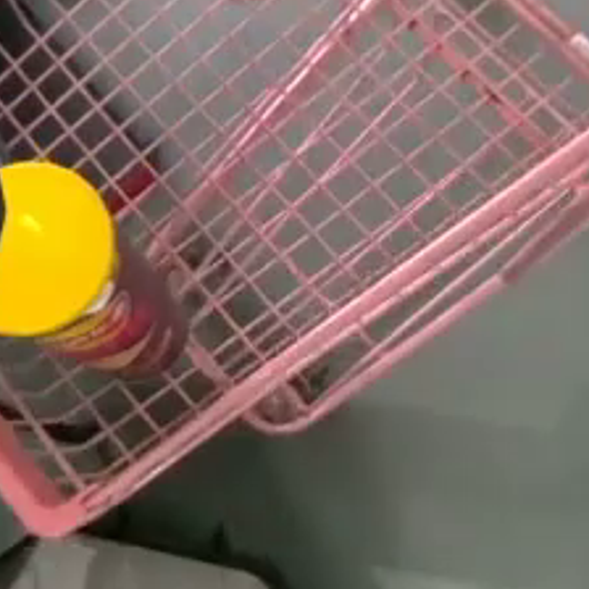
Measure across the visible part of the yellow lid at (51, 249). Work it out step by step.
Actual size ≈ 6.7 cm
Edges: (40, 333), (63, 169)
Size in the image = sqrt((63 - 40)^2 + (333 - 169)^2) = 166 px
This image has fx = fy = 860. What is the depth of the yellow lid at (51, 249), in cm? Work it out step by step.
Depth = focal length * actual size / size in the image = 860 * 6.7 / 166 = 34.7 cm
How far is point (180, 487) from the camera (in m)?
1.079
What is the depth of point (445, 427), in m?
1.050
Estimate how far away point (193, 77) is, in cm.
117.5
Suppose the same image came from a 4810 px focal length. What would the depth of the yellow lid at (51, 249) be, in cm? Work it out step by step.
Depth = focal length * actual size / size in the image = 4810 * 6.7 / 166 = 194.1 cm
